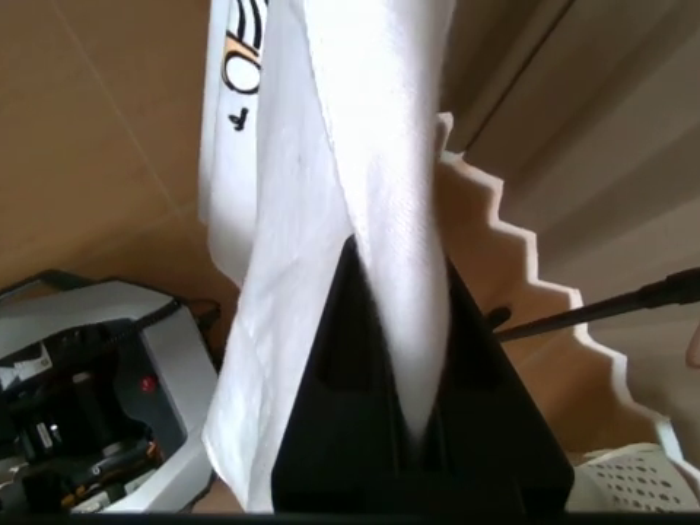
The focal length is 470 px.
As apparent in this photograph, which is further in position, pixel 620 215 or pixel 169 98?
pixel 169 98

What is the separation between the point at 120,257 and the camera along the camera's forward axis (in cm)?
115.1

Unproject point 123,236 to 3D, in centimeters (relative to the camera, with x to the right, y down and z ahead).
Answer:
(-56.2, -6.3, 116.2)

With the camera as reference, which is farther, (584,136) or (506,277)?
(506,277)

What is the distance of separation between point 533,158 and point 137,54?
107.6 centimetres

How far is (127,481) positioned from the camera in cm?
88.9

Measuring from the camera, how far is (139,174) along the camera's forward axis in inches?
47.28

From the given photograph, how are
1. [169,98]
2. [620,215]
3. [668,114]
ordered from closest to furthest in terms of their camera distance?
[668,114] → [620,215] → [169,98]

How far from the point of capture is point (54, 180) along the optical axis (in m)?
1.167

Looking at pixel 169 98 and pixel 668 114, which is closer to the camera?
pixel 668 114

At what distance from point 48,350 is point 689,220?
121.9 centimetres

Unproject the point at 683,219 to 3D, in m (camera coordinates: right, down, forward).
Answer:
(0.624, -0.080, 0.855)

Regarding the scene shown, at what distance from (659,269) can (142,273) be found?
1.181 metres

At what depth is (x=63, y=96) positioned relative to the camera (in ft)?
3.985

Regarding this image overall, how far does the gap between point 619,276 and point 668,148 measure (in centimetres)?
39.1

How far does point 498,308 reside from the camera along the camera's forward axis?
1227mm

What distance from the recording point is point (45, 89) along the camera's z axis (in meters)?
1.212

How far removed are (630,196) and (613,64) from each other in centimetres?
26.9

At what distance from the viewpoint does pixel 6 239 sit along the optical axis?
112.2 centimetres

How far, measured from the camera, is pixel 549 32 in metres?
0.880

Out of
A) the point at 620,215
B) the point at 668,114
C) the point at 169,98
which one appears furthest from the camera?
the point at 169,98

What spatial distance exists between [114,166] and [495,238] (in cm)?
101.8

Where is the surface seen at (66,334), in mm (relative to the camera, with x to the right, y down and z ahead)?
(-537, 137, 885)
